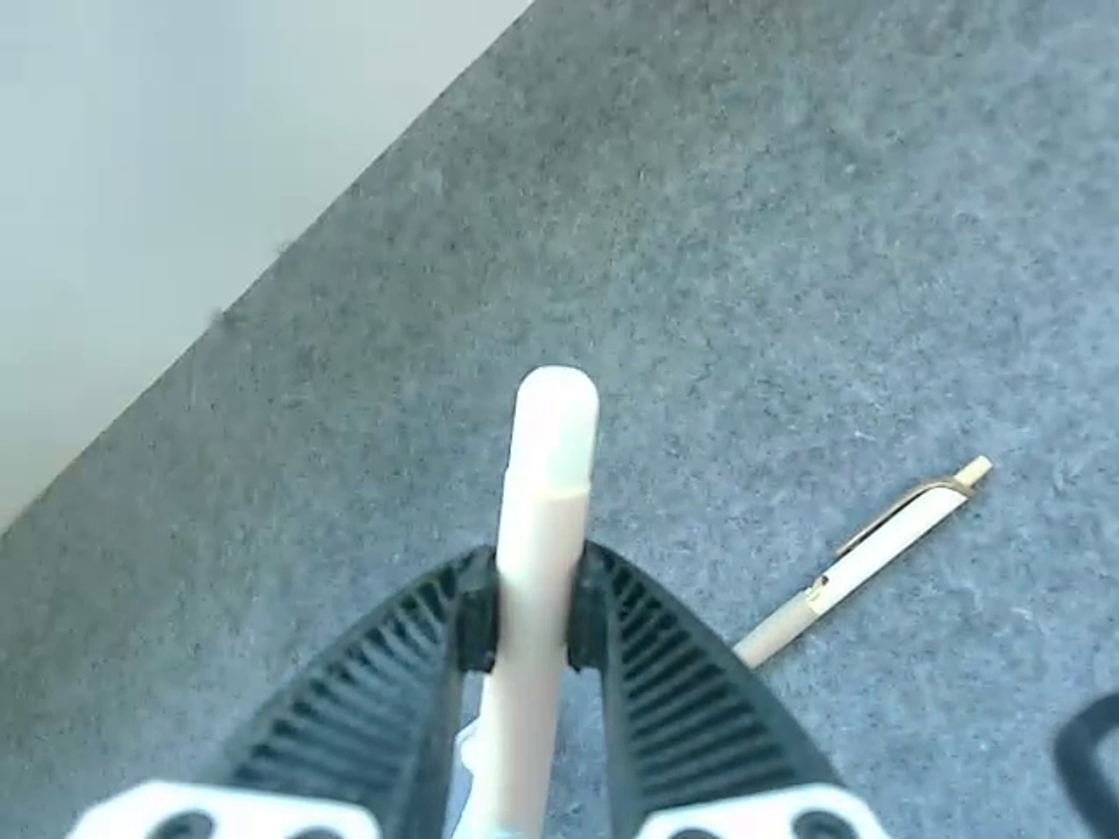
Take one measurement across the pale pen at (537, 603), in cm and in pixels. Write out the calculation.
Physical size ≈ 1.1 cm
Endpoints: (501, 599), (568, 607)
Size in pixels = sqrt((568 - 501)^2 + (607 - 599)^2) = 67 px
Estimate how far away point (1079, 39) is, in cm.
26.5
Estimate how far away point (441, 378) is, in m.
0.383
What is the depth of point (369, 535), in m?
0.398
